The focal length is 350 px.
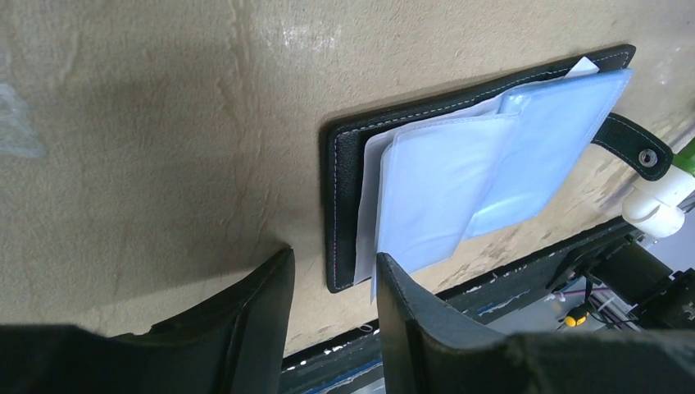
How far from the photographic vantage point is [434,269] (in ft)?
0.798

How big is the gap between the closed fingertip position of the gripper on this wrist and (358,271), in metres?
0.029

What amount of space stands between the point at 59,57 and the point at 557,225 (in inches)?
13.56

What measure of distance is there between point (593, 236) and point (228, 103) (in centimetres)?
43.6

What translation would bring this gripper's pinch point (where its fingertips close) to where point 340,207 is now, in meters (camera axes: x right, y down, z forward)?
(0.003, -0.022, -0.014)

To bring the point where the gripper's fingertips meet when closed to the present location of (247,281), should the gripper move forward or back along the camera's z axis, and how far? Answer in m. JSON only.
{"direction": "back", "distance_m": 0.045}

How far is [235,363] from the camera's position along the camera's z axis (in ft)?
0.231

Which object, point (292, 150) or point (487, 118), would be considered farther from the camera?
point (487, 118)

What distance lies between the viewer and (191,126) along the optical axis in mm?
91

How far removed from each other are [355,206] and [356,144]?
0.030 metres

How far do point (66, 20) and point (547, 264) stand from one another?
417mm

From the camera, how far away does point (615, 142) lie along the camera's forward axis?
0.199 m

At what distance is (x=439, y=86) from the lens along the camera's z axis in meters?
0.124

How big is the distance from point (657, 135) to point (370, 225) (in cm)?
27.3

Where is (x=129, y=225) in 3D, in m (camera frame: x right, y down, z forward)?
(-0.065, 0.007, 0.102)

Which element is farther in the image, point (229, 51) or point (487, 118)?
point (487, 118)

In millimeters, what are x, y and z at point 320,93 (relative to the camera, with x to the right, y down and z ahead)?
(-10, -31, 103)

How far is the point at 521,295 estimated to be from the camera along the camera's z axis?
1.331 feet

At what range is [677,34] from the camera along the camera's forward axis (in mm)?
180

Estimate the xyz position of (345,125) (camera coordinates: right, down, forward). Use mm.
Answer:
(-2, -23, 110)

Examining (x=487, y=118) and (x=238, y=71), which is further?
(x=487, y=118)

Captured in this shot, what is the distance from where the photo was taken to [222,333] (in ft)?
0.219

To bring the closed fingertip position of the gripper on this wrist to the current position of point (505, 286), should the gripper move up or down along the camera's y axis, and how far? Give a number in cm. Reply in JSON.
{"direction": "down", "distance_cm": 6.3}

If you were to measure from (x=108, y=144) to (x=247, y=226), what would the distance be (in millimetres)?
52

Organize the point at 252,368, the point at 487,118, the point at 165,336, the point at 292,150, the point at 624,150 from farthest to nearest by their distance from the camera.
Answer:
1. the point at 624,150
2. the point at 487,118
3. the point at 292,150
4. the point at 252,368
5. the point at 165,336

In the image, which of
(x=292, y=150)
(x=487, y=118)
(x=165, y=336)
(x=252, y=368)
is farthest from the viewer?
(x=487, y=118)

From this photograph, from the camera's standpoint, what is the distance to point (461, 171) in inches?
5.77
